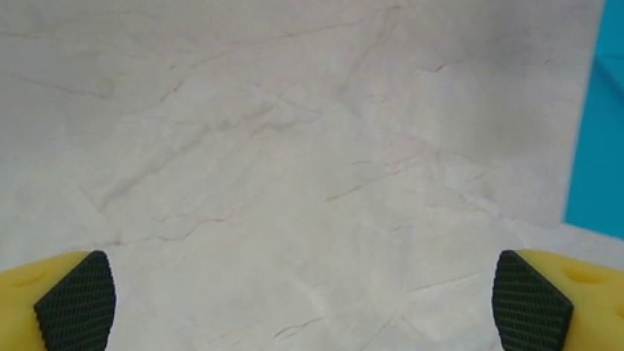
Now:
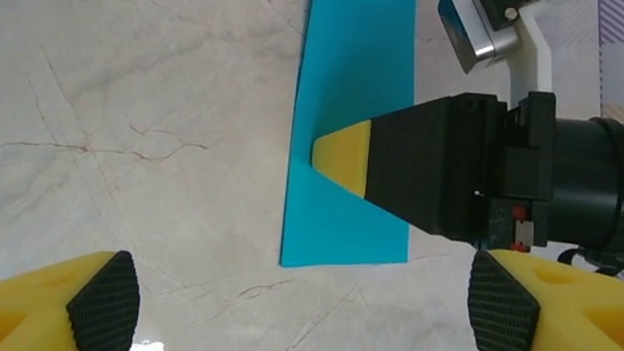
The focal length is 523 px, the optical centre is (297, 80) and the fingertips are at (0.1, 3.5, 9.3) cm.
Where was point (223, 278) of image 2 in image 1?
[256, 324]
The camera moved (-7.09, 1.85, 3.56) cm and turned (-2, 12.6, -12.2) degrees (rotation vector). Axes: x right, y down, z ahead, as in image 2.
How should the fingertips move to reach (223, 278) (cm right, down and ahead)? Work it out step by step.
Match in image 1: (256, 324)
Lens distortion: small
With the camera's turn undone = (256, 324) rotated by (2, -12.6, 12.2) degrees = (87, 287)
Disparity in x = 87 - 223 = -136 px
Pixels from centre = 87 - 297 = -210 px
Depth = (focal length × move right - pixels from centre × move ahead) / disparity = (523 × (-7.09) - (-210) × 3.56) / (-136) = (-3708.07 - (-747.6)) / (-136) = -2960.47 / (-136) = 21.8 cm
Right of the camera = (x - centre x) × depth / focal length = (223 - 297) × 21.8 / 523 = -3.1 cm
Down from the camera = (y - centre y) × depth / focal length = (278 - 80) × 21.8 / 523 = 8.3 cm
From the fingertips = (right, down, depth) - fingertips = (-3.1, 8.3, 21.8) - (0.1, 3.5, 9.3) = (-3.2, 4.8, 12.5) cm
Between the fingers? no
